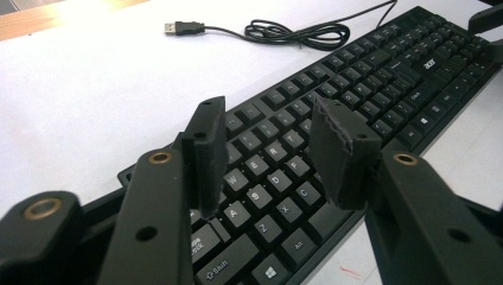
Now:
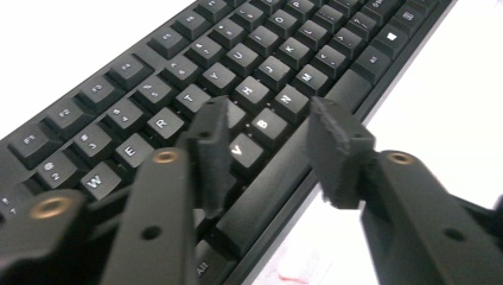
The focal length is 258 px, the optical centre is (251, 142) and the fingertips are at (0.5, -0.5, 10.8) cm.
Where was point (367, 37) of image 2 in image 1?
[406, 118]
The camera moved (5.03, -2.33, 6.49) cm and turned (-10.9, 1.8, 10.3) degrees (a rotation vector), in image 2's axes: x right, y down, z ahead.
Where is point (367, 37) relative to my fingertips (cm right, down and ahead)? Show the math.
In image 1: (406, 118)
Lens distortion: small
Corrected for the turn = (406, 118) rotated by (10.9, -1.8, -10.3) degrees = (391, 40)
Shift in x = 391 − 367 = 24 px
Pixels from centre = 391 − 251 = 140 px
Depth = (focal length × move right − pixels from centre × move ahead) ÷ shift = (258 × 5.03 − 140 × 6.49) ÷ 24 = (1297.74 − 908.6) ÷ 24 = 389.14 ÷ 24 = 16.2 cm
Right of the camera = (x − centre x) × depth ÷ focal length = (367 − 251) × 16.2 ÷ 258 = 7.3 cm
Down from the camera = (y − centre y) × depth ÷ focal length = (37 − 142) × 16.2 ÷ 258 = -6.6 cm
Offset = (right, down, depth) − fingertips = (7.3, -6.6, 16.2) − (0.5, -0.5, 10.8) = (6.8, -6.1, 5.4) cm
Would closing now pinch that exact spot? no
